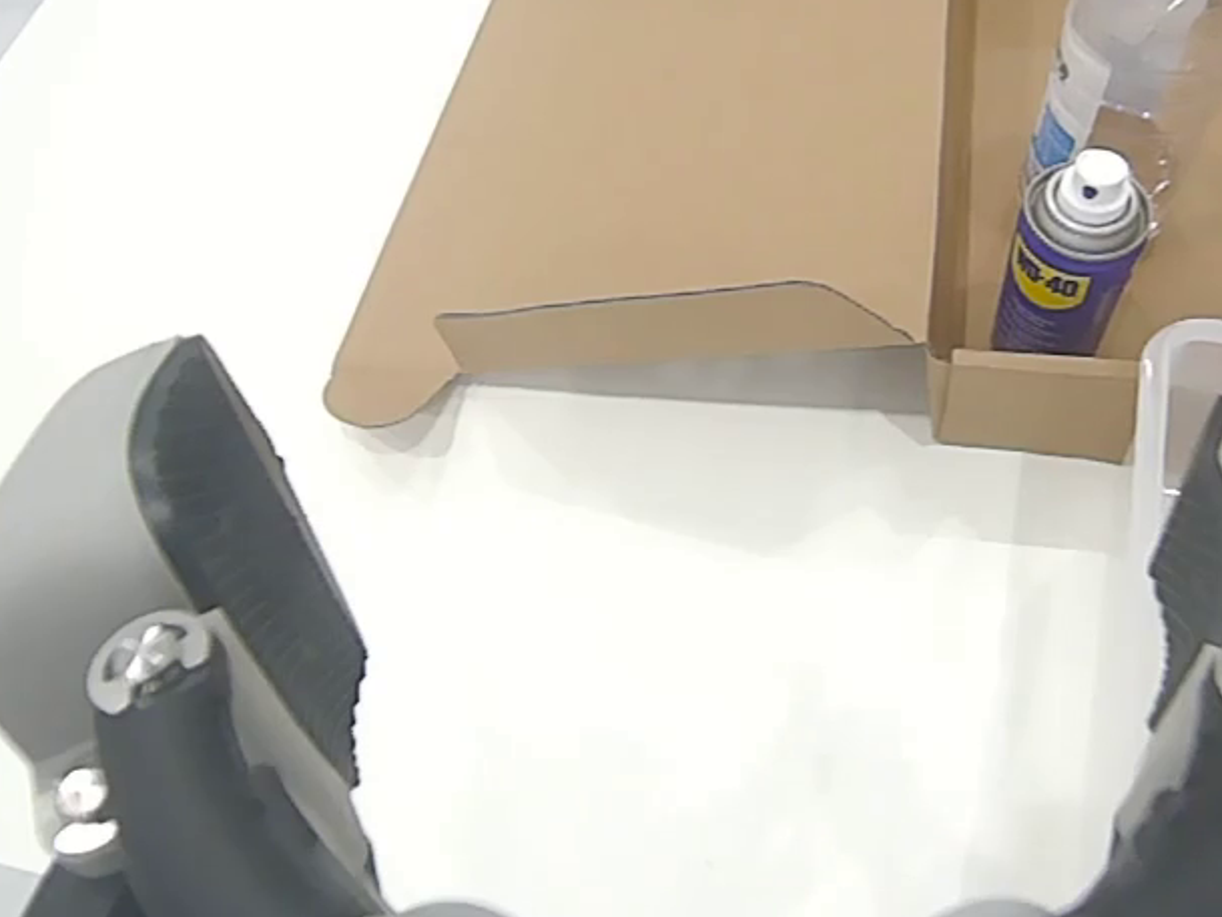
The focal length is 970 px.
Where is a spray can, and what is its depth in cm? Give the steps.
Pixel: (1084, 223)
Endpoints: (1013, 239), (1132, 268)
Apparent size = √((1132 - 1013)² + (268 - 239)²) = 122 px
Physical size ≈ 4.1 cm
Distance from the camera = focal length · physical size / apparent size = 970 · 4.1 / 122 = 32.6 cm
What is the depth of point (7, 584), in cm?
8.7
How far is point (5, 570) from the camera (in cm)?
8.7
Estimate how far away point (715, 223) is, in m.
0.41
